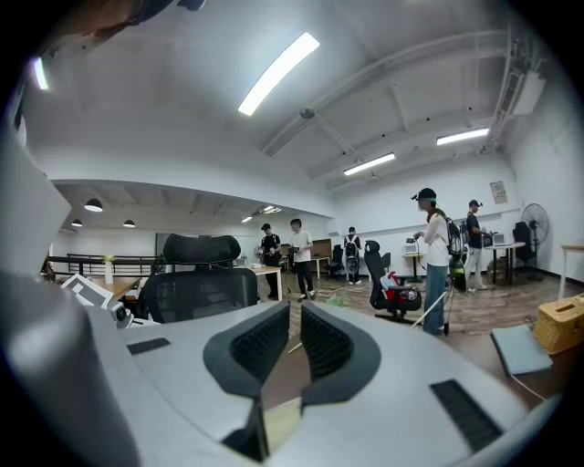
Operator: Give me the depth of the surface at (319, 170).
a. 12.4 ft b. 20.4 ft c. 7.6 ft d. 4.7 ft
Robot: a
Operator: Which is the far one, the surface at (399, 209) or the surface at (251, 150)?
a. the surface at (251, 150) b. the surface at (399, 209)
Robot: b
Operator: Looking at this photo, what's the depth of the surface at (322, 114)?
a. 6.4 ft b. 4.1 ft c. 9.9 ft d. 2.6 ft
Robot: a
Operator: Hey, which is nearer the camera, the surface at (222, 138) or the surface at (398, 236)?
a. the surface at (222, 138) b. the surface at (398, 236)
Robot: a
